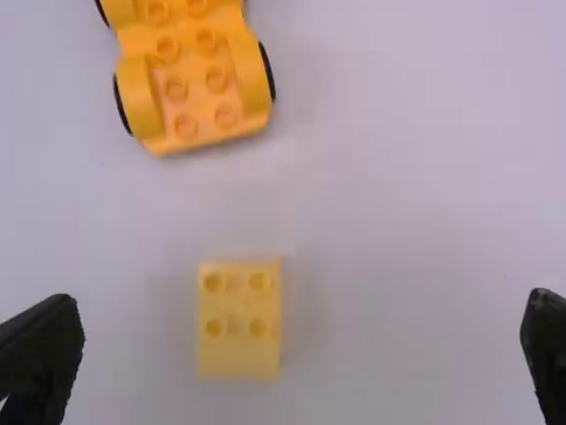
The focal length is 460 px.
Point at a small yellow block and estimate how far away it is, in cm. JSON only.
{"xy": [239, 321], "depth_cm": 16.6}
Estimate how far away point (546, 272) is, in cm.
20.5
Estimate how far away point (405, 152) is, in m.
0.207
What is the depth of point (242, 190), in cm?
19.7
